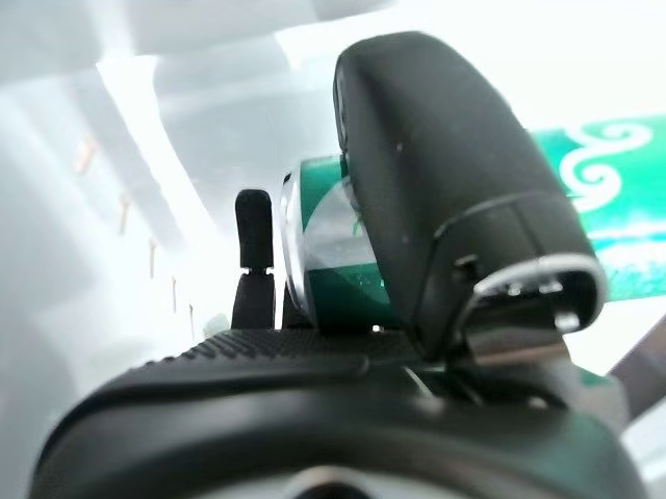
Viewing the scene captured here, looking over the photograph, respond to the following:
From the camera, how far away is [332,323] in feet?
0.31

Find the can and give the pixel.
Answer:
(322, 260)

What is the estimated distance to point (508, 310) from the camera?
0.166 feet
